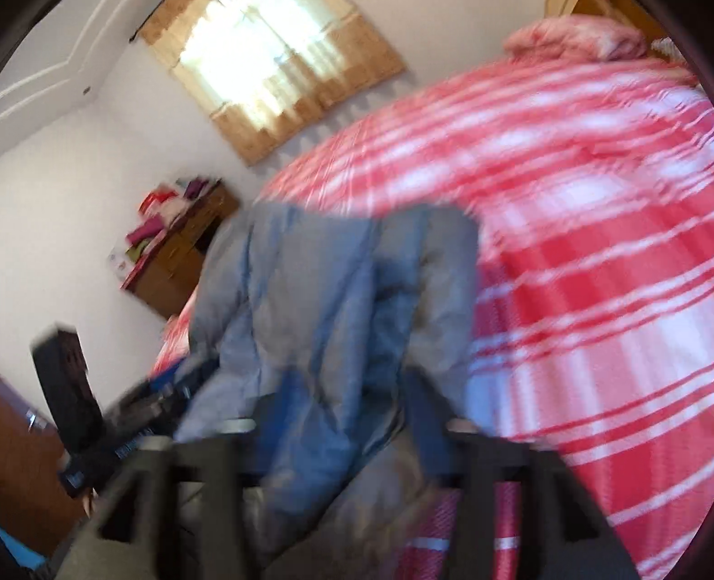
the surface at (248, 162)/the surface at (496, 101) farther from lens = The surface at (248, 162)
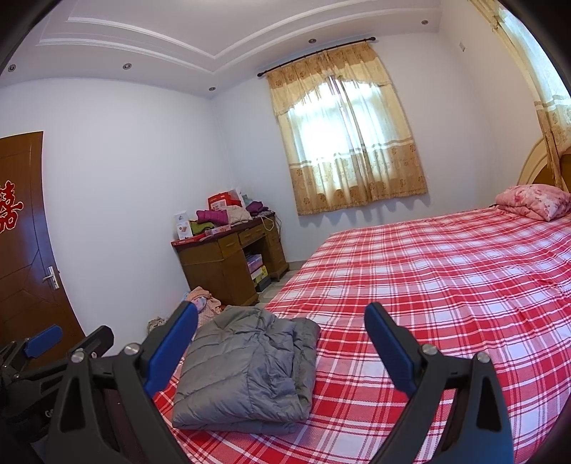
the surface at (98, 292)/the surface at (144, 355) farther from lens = The surface at (98, 292)
